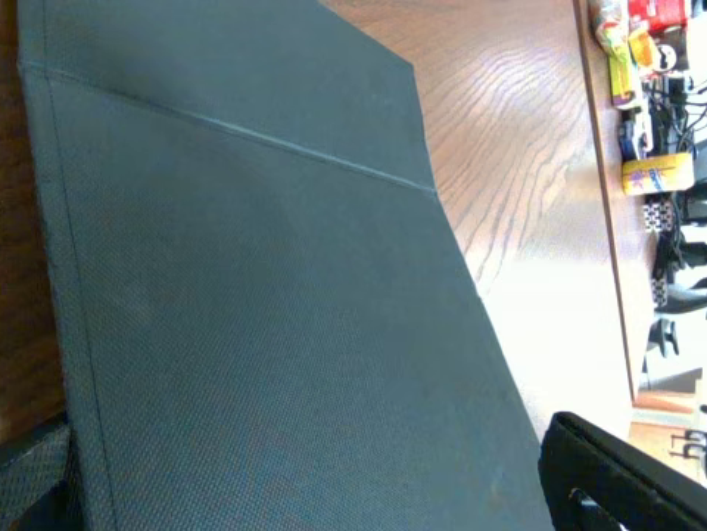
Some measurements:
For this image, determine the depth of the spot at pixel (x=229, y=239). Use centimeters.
Roughly 14.3 centimeters.
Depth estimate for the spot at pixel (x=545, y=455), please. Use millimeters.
Roughly 97 millimeters.
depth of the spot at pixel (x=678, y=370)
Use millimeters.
Roughly 3556 millimeters.
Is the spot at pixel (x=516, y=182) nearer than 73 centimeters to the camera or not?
Yes.
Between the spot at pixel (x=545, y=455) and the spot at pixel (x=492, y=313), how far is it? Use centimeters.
Roughly 26.8 centimeters.
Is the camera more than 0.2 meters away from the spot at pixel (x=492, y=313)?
Yes.
